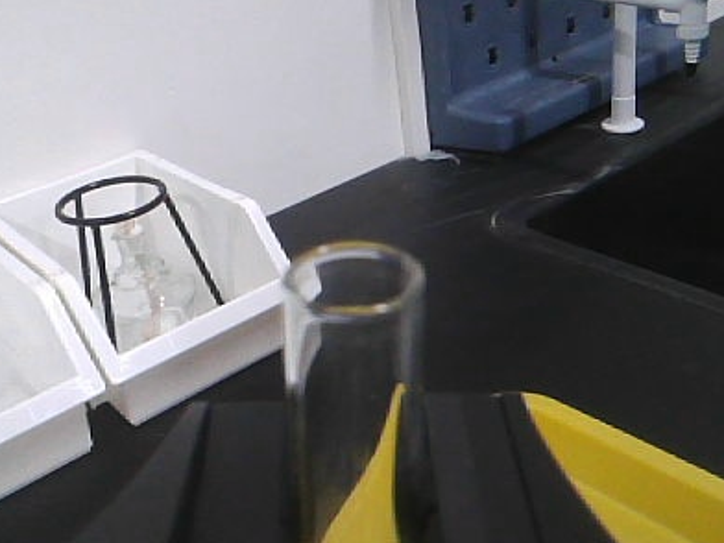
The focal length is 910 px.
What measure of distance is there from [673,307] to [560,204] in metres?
0.207

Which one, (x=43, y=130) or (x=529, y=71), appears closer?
(x=43, y=130)

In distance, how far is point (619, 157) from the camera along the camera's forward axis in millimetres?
942

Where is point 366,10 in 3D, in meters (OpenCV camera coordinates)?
(0.005, -0.267, 0.921)

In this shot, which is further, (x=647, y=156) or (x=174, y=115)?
(x=647, y=156)

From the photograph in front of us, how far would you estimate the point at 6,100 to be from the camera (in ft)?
2.353

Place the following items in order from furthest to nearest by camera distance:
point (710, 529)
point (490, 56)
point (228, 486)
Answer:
point (490, 56)
point (710, 529)
point (228, 486)

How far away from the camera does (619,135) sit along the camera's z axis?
988 millimetres

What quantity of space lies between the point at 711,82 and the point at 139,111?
2.271ft

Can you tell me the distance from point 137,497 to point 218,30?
2.539 feet

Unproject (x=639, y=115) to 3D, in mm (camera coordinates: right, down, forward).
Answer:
(314, -177, 1031)

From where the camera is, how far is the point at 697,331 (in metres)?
0.660

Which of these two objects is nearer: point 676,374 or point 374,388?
point 374,388

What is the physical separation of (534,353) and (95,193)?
0.356m

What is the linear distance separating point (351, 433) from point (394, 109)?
0.907 metres

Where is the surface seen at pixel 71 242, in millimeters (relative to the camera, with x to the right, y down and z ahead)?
(-227, -23, 710)

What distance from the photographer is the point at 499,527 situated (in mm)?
89

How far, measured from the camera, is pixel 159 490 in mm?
93

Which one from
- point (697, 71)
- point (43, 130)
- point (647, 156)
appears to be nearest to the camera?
point (43, 130)

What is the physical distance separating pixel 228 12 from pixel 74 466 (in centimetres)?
42.9

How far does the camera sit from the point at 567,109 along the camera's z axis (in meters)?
1.001

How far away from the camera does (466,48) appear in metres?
0.992

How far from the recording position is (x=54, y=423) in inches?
22.99
